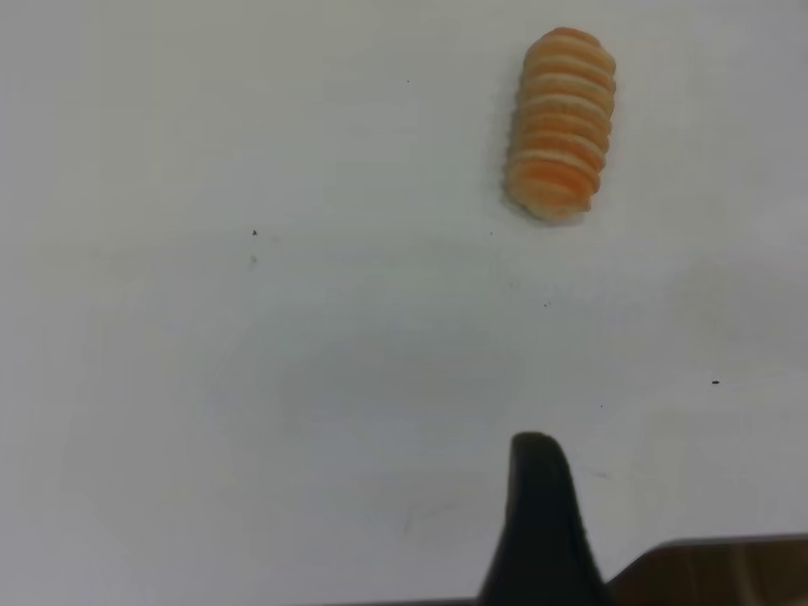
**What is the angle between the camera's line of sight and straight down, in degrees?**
approx. 27°

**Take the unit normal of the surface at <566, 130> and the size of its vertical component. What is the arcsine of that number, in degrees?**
approx. 84°

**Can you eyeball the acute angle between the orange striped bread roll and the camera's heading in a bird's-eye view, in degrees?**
approx. 13°

